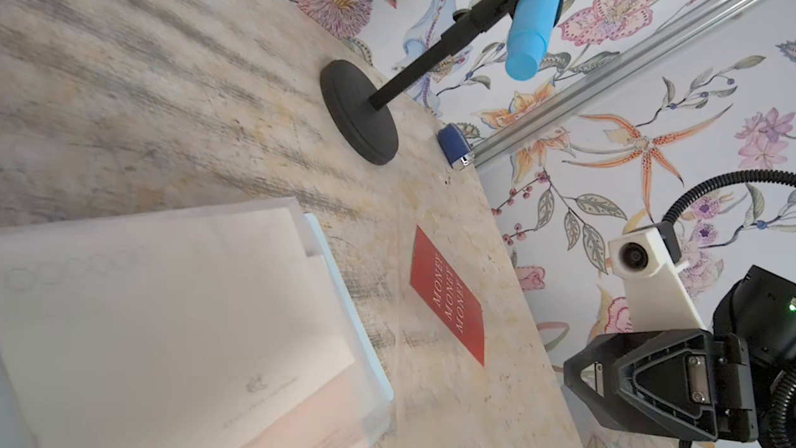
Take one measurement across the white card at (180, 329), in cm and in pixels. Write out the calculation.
Actual size ≈ 13.5 cm
Edges: (18, 404), (310, 270)
Size in the image = √((310 - 18)² + (404 - 270)²) = 321 px
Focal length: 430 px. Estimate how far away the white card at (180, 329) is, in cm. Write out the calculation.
Depth = focal length · actual size / size in the image = 430 · 13.5 / 321 = 18.1 cm
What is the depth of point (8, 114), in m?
0.181
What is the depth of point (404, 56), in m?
0.572
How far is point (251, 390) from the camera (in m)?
0.186
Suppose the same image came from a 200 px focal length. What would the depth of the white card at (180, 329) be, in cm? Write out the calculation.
Depth = focal length · actual size / size in the image = 200 · 13.5 / 321 = 8.4 cm
